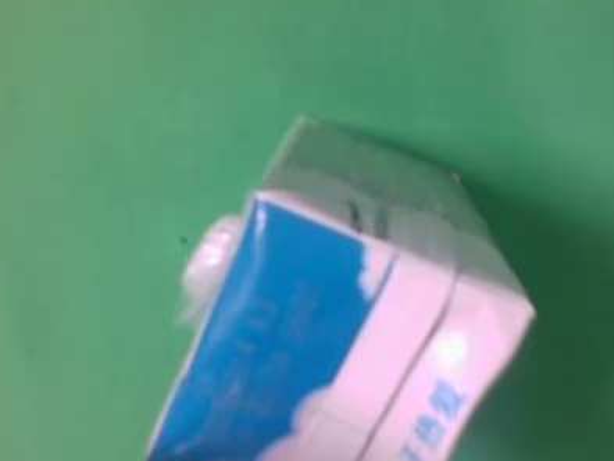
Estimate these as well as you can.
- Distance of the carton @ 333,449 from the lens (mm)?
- Its depth is about 136 mm.
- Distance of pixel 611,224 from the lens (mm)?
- Its depth is about 234 mm.
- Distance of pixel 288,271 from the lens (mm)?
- Its depth is about 129 mm.
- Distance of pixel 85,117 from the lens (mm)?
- Its depth is about 233 mm.
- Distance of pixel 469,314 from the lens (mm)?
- Its depth is about 129 mm.
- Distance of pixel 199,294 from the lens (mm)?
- Its depth is about 240 mm.
